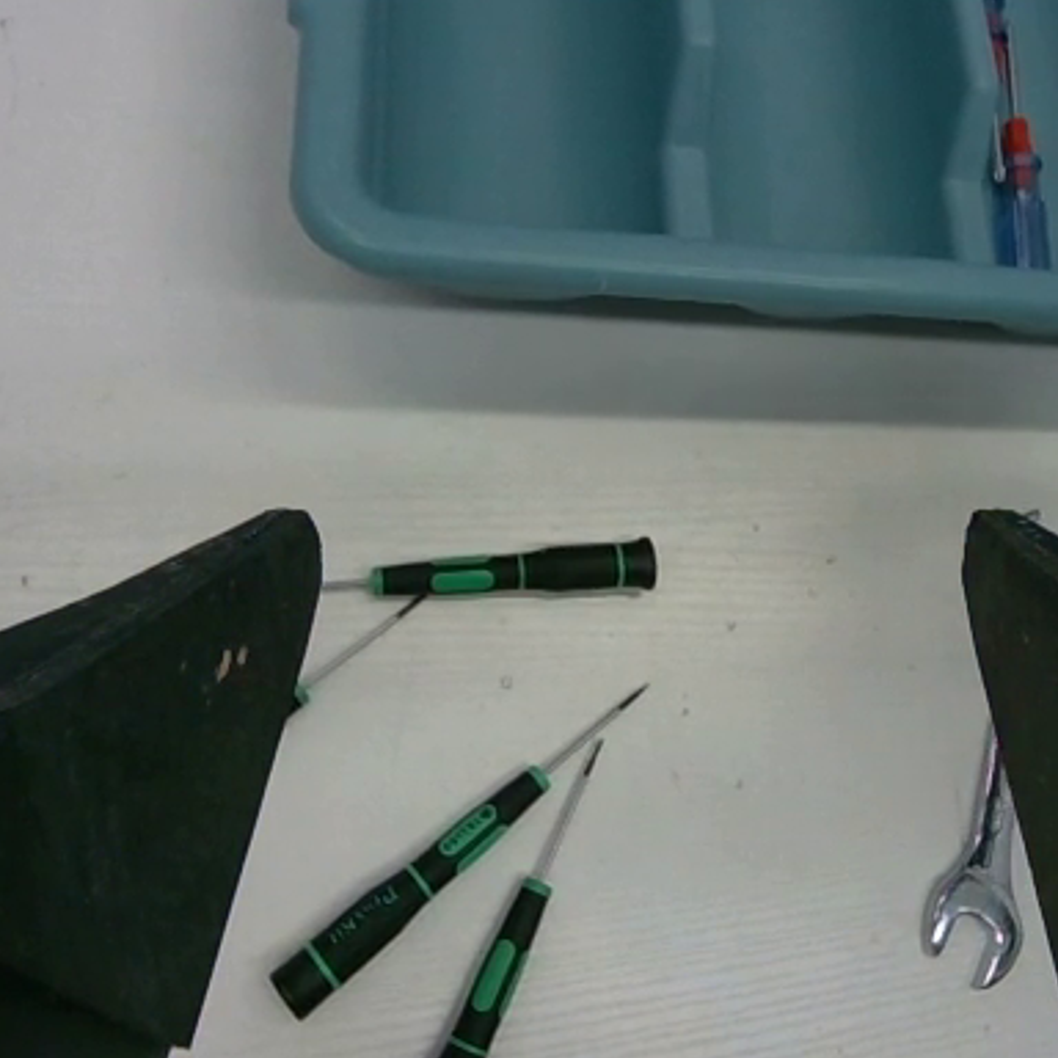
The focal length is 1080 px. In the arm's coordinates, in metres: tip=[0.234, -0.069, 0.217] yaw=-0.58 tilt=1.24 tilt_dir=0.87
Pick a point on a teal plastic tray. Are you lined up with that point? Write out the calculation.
Teal plastic tray: pixel (637, 12)
Where the gripper would land if it went straight down: (444, 687)
Error right in the picture ≈ 0.054 m
Error up in the picture ≈ 0.258 m
Picture right, in the arm's axes = (cos(yaw), sin(yaw)) = (cos(-0.58), sin(-0.58)) = (0.836, -0.548)
Picture up, in the arm's axes = (-sin(yaw), cos(yaw)) = (0.548, 0.836)
Move = error right · picture right + error up · picture up = 0.054 · (0.836, -0.548) + 0.258 · (0.548, 0.836) = (0.187, 0.186) m
New position = tip + move = (0.234, -0.069) + (0.187, 0.186) = (0.421, 0.117) m
Distance to move = √(0.187² + 0.186²) = 0.264 m
Lined up (within 0.02 m)? 0.264 ≥ 0.02, so no
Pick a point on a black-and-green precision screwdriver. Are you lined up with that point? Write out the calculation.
Black-and-green precision screwdriver: pixel (376, 921)
Where the gripper would land if it went straight down: (444, 687)
Error right in the picture ≈ -0.018 m
Error up in the picture ≈ -0.071 m
Picture right, in the arm's axes = (cos(yaw), sin(yaw)) = (cos(-0.58), sin(-0.58)) = (0.836, -0.548)
Picture up, in the arm's axes = (-sin(yaw), cos(yaw)) = (0.548, 0.836)
Move = error right · picture right + error up · picture up = -0.018 · (0.836, -0.548) + (-0.071) · (0.548, 0.836) = (-0.054, -0.049) m
New position = tip + move = (0.234, -0.069) + (-0.054, -0.049) = (0.180, -0.118) m
Distance to move = √((-0.054)² + (-0.049)²) = 0.073 m
Lined up (within 0.02 m)? 0.073 ≥ 0.02, so no
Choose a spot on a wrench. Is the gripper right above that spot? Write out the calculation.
Wrench: pixel (976, 888)
Where the gripper would land if it went straight down: (444, 687)
Error right in the picture ≈ 0.198 m
Error up in the picture ≈ -0.069 m
Picture right, in the arm's axes = (cos(yaw), sin(yaw)) = (cos(-0.58), sin(-0.58)) = (0.836, -0.548)
Picture up, in the arm's axes = (-sin(yaw), cos(yaw)) = (0.548, 0.836)
Move = error right · picture right + error up · picture up = 0.198 · (0.836, -0.548) + (-0.069) · (0.548, 0.836) = (0.128, -0.166) m
New position = tip + move = (0.234, -0.069) + (0.128, -0.166) = (0.362, -0.235) m
Distance to move = √(0.128² + (-0.166)²) = 0.210 m
Lined up (within 0.02 m)? 0.210 ≥ 0.02, so no
